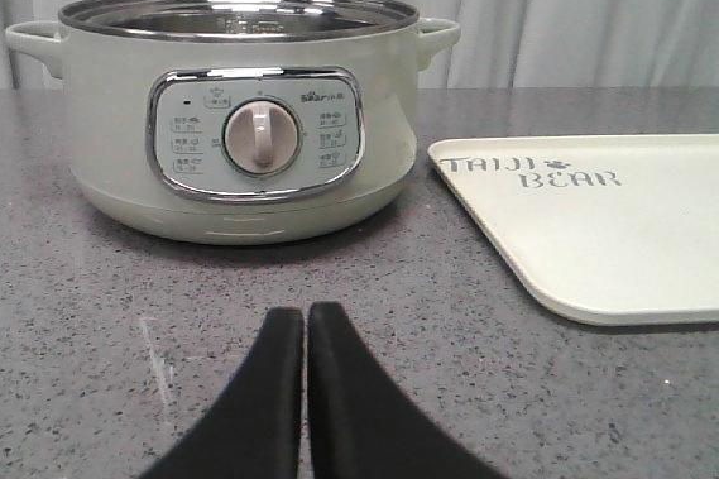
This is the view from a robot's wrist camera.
**Question:** I want to know how far the pot at (236,115) is from the camera.
(A) 804 millimeters (B) 324 millimeters (C) 510 millimeters
**Answer:** B

**Question:** From the tips of the fingers, how far forward along the approach axis is the cream-white rectangular plastic tray at (602,223)?
(A) 278 millimeters (B) 1084 millimeters (C) 2143 millimeters (D) 549 millimeters
**Answer:** A

**Question:** Would a move to the left bring the gripper in line with the cream-white rectangular plastic tray at (602,223)?
(A) Yes (B) No
**Answer:** B

